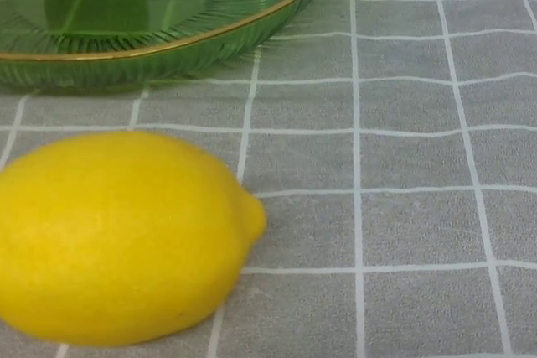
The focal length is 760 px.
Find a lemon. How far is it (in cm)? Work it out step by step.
Location: (105, 235)
Opposite edges: (108, 132), (108, 345)
Span in pixels = 345 - 132 = 213 px
Real span ≈ 6.4 cm
Depth = focal length · real span / span in pixels = 760 · 6.4 / 213 = 22.8 cm
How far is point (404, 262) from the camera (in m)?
0.27
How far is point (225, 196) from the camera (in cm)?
23.2
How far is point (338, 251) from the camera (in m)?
0.28
